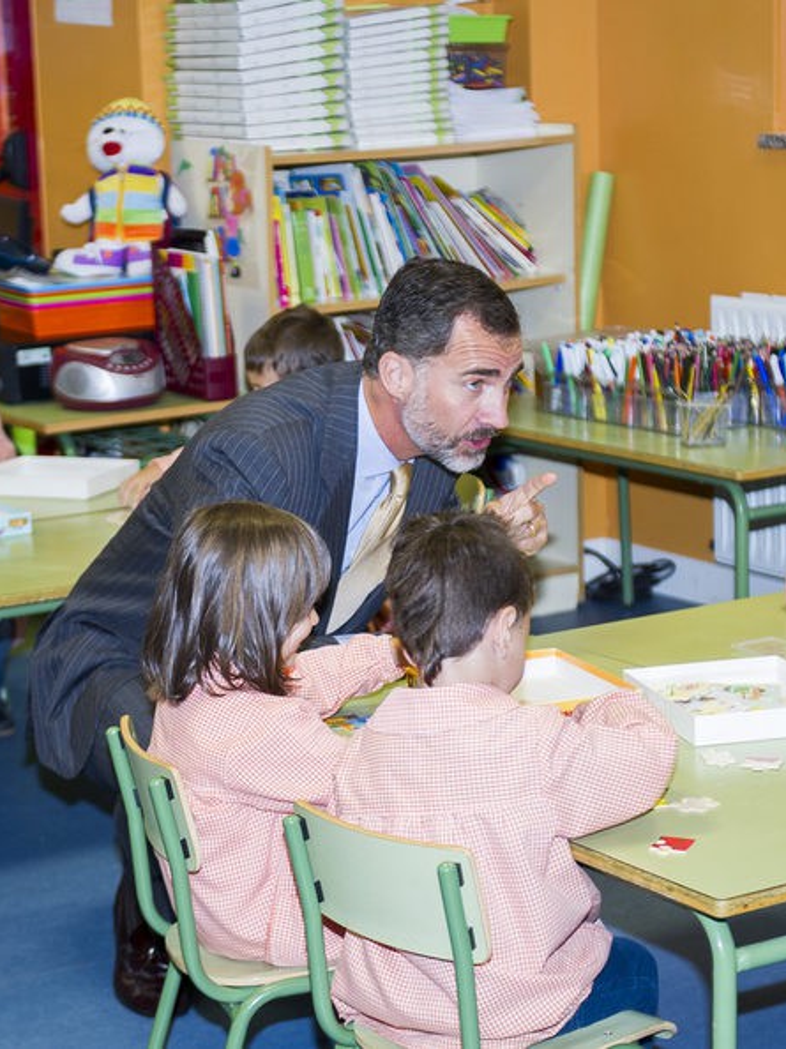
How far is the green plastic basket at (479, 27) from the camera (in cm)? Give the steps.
Endpoints: (448, 29), (508, 28)
Real span ≈ 17.6 cm
Span in pixels = √((508 − 448)² + (29 − 28)²) = 60 px
Focal length ≈ 1990 px
Distance = focal length × real span / span in pixels = 1990 × 17.6 / 60 = 583.7 cm
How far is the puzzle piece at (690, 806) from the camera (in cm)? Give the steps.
Endpoints: (657, 805), (719, 805)
Real span ≈ 7.8 cm
Span in pixels = 719 − 657 = 62 px
Distance = focal length × real span / span in pixels = 1990 × 7.8 / 62 = 250.4 cm
